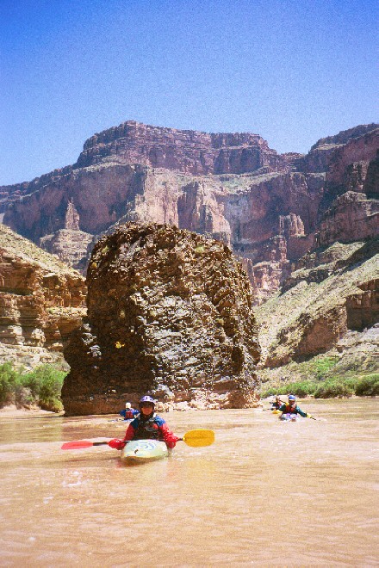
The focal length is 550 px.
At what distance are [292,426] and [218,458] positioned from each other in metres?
6.15

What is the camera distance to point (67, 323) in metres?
39.6

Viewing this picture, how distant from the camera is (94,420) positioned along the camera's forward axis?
16.3 metres

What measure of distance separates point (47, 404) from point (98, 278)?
9704 mm

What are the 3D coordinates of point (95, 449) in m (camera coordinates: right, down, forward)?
(-1.60, 2.81, 9.34)

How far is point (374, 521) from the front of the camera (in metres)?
3.70

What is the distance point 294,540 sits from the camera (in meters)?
3.38

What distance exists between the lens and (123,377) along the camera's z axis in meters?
18.9

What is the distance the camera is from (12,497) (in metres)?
4.91

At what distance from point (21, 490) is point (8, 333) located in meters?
31.5

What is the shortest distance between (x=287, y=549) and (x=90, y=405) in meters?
16.6

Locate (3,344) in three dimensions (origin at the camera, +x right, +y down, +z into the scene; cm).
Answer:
(-1163, 379, 3434)

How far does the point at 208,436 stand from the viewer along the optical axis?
8477mm

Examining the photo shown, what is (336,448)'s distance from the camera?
8.02m

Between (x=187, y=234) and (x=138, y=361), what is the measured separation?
18.3 ft

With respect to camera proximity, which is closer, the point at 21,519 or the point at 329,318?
the point at 21,519

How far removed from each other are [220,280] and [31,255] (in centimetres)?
2535

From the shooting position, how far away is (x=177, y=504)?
4492 millimetres

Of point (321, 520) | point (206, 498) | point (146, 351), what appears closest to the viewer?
point (321, 520)

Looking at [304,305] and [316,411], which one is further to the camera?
[304,305]

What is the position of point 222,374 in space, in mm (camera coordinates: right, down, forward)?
(1238, 3392, 20547)

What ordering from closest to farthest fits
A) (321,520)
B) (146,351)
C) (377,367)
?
(321,520) → (146,351) → (377,367)

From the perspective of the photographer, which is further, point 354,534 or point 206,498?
point 206,498
